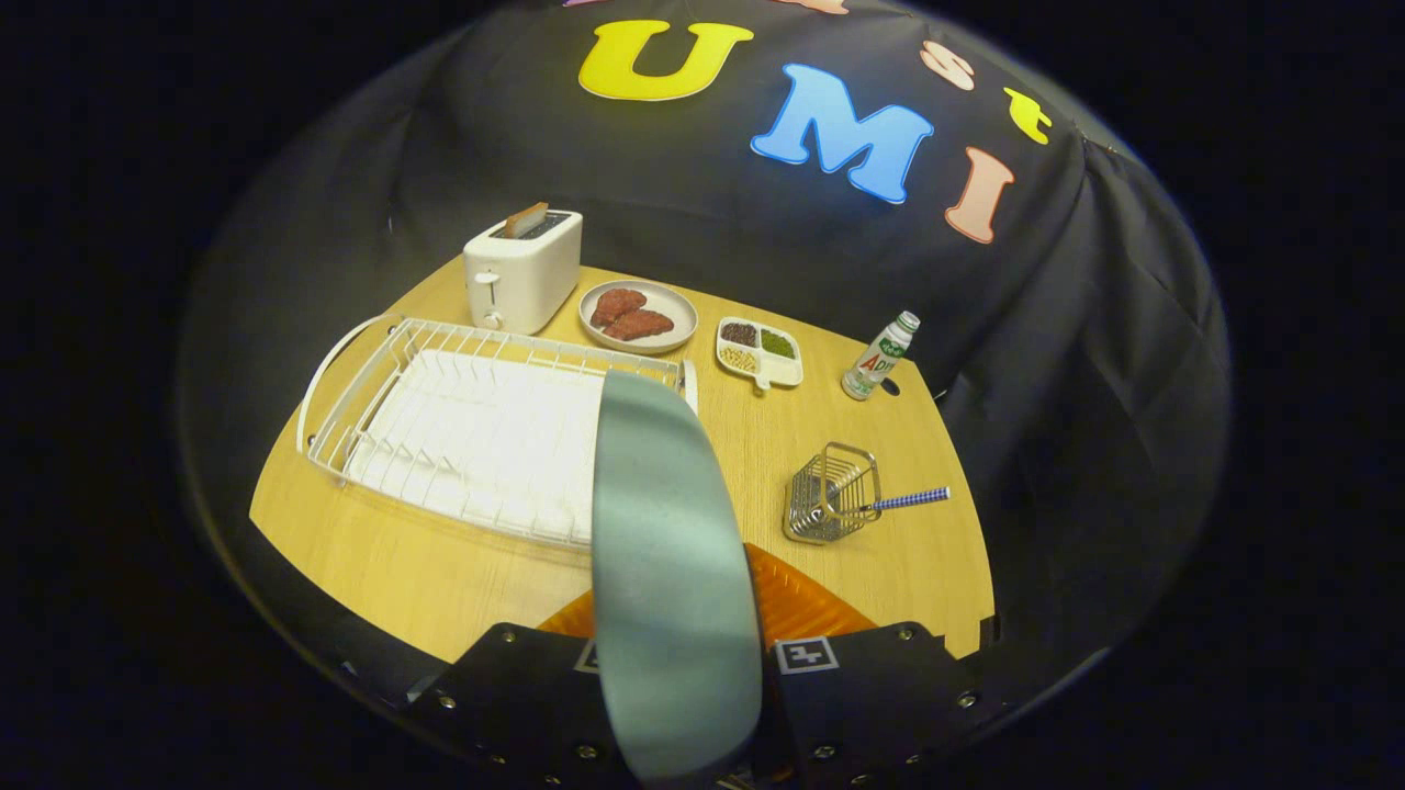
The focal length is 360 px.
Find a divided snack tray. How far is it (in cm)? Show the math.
Pixel: (777, 371)
Edges: (716, 343), (803, 367)
Apparent span = √((803 - 716)² + (367 - 343)²) = 90 px
Actual span ≈ 15.8 cm
Depth = focal length × actual span / apparent span = 360 × 15.8 / 90 = 63.2 cm
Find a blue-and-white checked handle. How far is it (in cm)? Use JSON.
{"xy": [890, 503], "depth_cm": 32.5}
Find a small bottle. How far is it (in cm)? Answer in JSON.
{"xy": [885, 352], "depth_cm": 53.6}
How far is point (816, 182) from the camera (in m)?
0.537
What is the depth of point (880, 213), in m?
0.578
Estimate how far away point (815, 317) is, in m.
0.785
